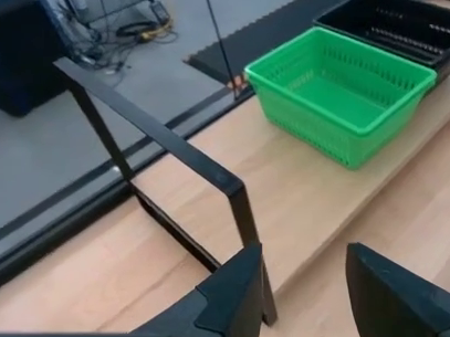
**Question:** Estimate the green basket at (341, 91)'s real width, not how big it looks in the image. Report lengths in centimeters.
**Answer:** About 15.4 centimeters

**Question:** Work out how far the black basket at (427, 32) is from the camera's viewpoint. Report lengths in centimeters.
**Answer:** About 43.0 centimeters

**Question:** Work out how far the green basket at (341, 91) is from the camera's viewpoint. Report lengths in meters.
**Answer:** About 0.418 meters

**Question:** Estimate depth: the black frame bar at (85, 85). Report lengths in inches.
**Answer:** About 9.6 inches

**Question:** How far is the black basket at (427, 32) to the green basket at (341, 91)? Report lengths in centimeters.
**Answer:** About 13.2 centimeters

